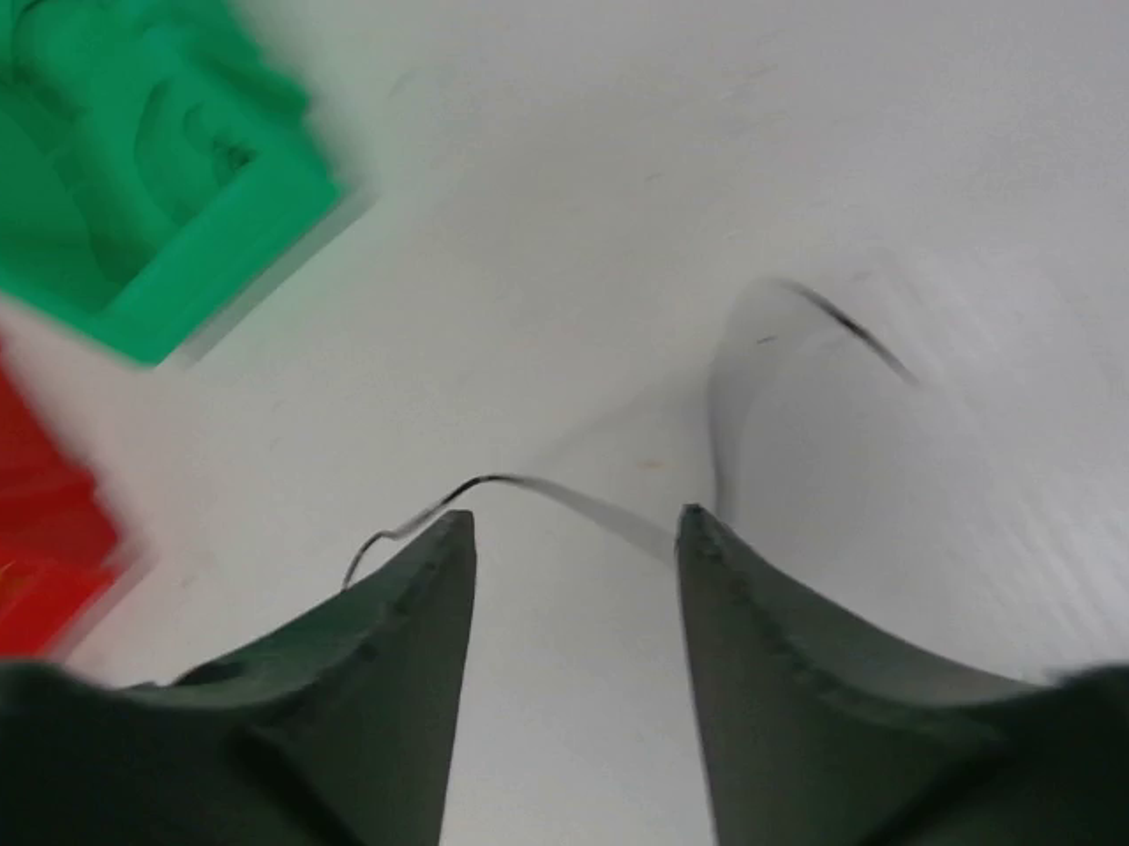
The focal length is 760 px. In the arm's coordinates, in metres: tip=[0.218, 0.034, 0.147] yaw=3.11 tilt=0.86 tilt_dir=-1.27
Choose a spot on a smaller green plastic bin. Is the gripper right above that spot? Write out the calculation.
Smaller green plastic bin: pixel (99, 118)
Spot straight below the gripper: (703, 446)
Error right in the image ≈ -0.279 m
Error up in the image ≈ 0.143 m
Image right, in the arm's axes = (cos(yaw), sin(yaw)) = (cos(3.11), sin(3.11)) = (-1.000, 0.032)
Image up, in the arm's axes = (-sin(yaw), cos(yaw)) = (-0.032, -1.000)
Move = error right * image right + error up * image up = -0.279 * (-1.000, 0.032) + 0.143 * (-0.032, -1.000) = (0.274, -0.152) m
New position = tip + move = (0.218, 0.034) + (0.274, -0.152) = (0.492, -0.118) m
Length of the move = sqrt(0.274^2 + (-0.152)^2) = 0.313 m
Lined up (within 0.02 m)? 0.313 >= 0.02, so no
